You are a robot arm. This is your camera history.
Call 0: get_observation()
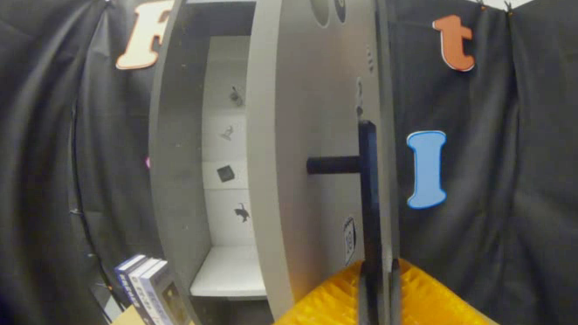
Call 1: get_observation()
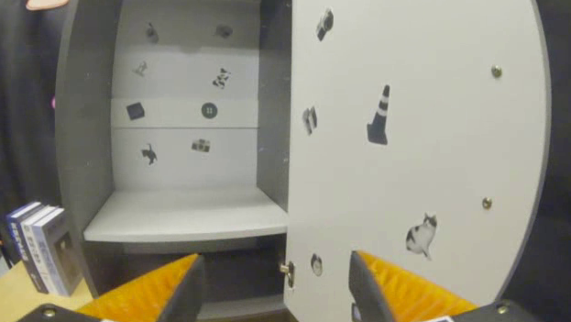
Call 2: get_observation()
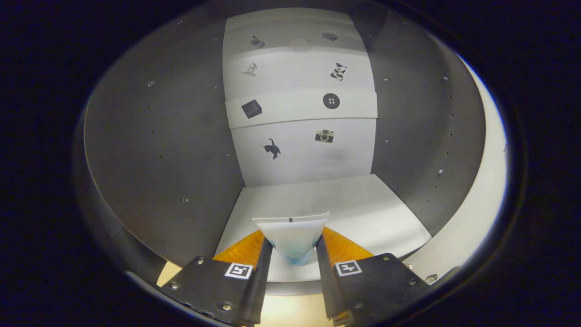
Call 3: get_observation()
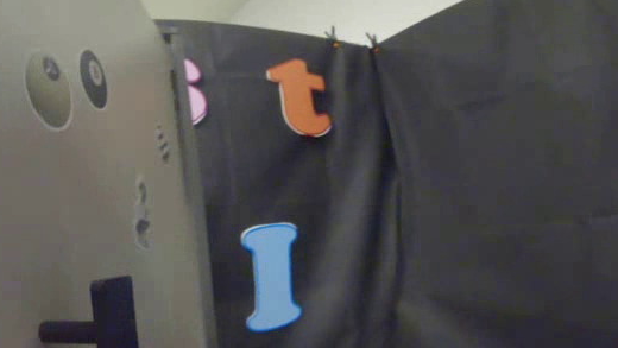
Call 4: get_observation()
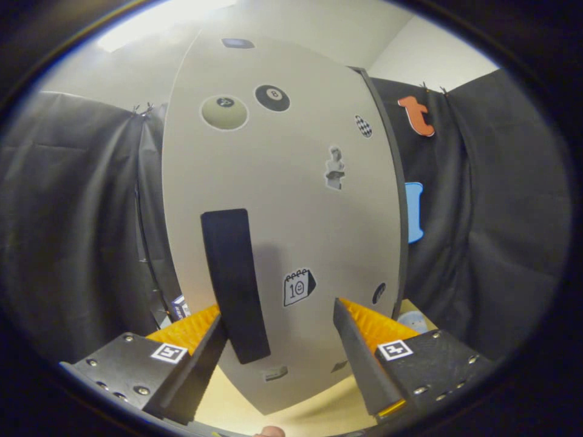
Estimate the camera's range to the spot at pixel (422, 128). 31.6 inches
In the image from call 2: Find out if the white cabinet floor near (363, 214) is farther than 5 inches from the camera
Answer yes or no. yes
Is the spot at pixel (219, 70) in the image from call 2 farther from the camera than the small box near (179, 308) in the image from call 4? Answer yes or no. no
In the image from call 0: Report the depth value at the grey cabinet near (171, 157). 19.0 inches
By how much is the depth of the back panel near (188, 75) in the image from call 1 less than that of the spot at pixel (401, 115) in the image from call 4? 5.3 inches
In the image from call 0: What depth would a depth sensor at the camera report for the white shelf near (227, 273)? 20.3 inches
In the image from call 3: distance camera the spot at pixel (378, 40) 59.7 inches
